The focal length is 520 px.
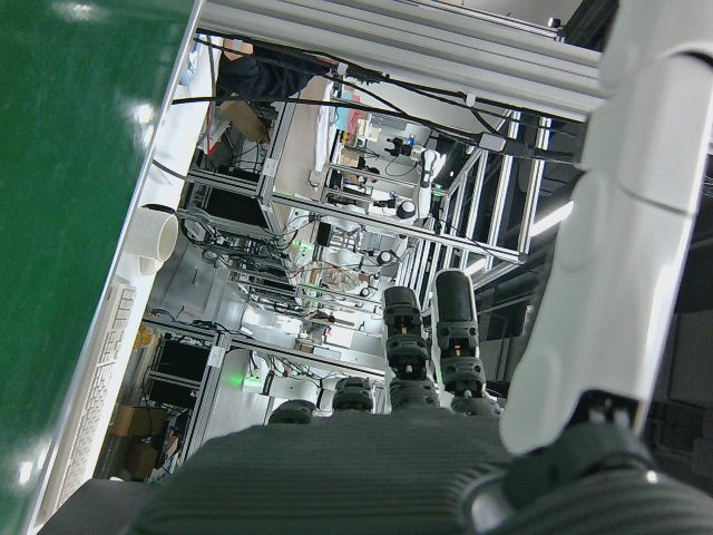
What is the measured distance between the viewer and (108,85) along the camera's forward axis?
25.3cm

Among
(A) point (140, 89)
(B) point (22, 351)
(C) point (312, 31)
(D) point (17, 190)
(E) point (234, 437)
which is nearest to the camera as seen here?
(E) point (234, 437)

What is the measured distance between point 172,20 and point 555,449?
33.1cm

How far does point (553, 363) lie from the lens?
7.5cm

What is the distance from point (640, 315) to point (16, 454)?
0.290 metres

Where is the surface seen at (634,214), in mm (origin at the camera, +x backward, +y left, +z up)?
(-71, -38, 8)

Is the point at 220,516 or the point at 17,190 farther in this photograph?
the point at 17,190

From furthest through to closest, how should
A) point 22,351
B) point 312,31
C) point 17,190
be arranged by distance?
point 312,31
point 22,351
point 17,190

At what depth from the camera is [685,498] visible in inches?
2.58

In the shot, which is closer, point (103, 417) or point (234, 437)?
point (234, 437)

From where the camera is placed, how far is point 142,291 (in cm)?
112.8

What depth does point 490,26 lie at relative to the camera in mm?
514

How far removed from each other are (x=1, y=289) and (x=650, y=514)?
0.767ft

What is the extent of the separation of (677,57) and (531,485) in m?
0.064

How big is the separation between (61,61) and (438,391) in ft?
0.670

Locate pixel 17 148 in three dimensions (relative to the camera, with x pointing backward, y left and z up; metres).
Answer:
(-0.197, 0.130, 0.047)

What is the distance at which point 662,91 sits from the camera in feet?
0.236

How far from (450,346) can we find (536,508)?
0.492ft

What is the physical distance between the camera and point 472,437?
95mm

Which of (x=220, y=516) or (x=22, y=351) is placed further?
(x=22, y=351)

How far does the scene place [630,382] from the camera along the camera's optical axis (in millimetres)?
69

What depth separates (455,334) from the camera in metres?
0.221

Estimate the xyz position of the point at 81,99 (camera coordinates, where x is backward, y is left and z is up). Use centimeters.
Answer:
(-23.2, 12.5, 7.7)
